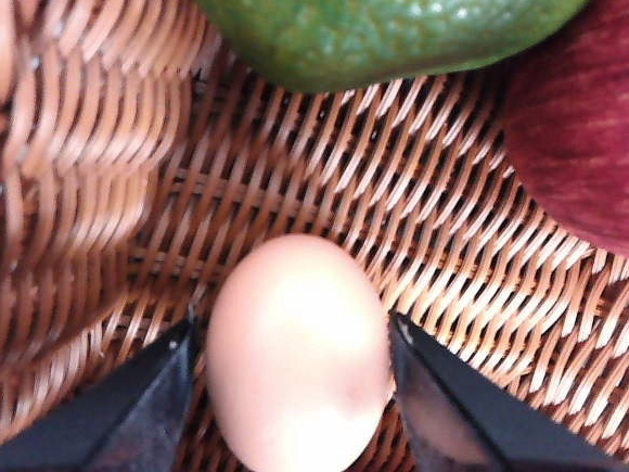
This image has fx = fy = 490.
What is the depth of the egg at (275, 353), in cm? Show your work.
Physical span ≈ 4.2 cm
Edges: (206, 353), (389, 353)
Span in pixels = 389 - 206 = 183 px
Depth = focal length · physical span / span in pixels = 490 · 4.2 / 183 = 11.2 cm
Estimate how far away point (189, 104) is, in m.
0.12
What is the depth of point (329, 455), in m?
0.10
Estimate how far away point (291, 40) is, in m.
0.08
